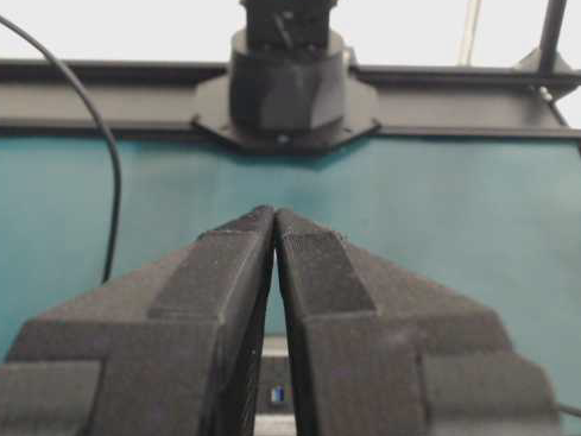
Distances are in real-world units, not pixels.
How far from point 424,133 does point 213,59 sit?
0.282 m

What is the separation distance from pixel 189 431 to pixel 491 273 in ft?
1.825

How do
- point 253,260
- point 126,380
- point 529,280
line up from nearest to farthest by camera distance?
point 126,380
point 253,260
point 529,280

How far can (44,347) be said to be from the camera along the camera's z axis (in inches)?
2.58

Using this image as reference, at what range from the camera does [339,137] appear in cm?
73.6

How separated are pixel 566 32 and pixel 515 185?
14.86 inches

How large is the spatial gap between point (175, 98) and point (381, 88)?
239mm

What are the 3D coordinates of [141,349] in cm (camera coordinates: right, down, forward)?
(-1.3, 1.1, 6.5)

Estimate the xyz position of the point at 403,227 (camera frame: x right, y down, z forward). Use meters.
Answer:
(0.095, 0.008, 0.637)

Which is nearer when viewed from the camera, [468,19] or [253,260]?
[253,260]

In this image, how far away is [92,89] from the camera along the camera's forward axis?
2.797ft

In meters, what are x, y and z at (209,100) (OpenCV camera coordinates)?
(-0.085, -0.124, 0.797)

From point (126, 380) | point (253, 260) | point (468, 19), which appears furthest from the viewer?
point (468, 19)

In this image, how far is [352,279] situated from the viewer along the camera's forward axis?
8.2 centimetres

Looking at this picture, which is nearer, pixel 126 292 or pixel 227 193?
pixel 126 292

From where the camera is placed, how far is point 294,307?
0.255ft

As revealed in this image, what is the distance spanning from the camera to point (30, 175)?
0.701 metres

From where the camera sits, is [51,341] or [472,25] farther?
[472,25]

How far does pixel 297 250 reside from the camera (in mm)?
96

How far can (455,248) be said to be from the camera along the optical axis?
61.5cm

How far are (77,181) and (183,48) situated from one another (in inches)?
21.35

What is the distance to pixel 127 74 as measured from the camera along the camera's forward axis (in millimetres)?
877

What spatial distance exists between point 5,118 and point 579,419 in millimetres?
603
